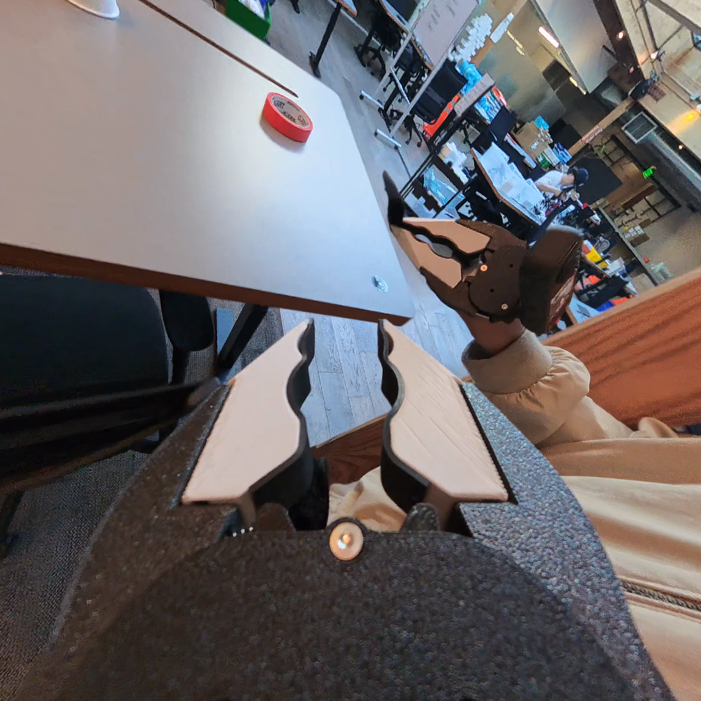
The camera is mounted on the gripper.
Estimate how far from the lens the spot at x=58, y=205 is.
Approx. 28.4 cm

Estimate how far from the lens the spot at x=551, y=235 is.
Approx. 20.1 cm

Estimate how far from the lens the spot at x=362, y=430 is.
Approx. 89.2 cm

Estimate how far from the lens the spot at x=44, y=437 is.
Approx. 26.1 cm

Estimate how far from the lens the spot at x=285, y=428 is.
Approx. 7.8 cm

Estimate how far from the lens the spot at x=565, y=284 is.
Approx. 21.7 cm

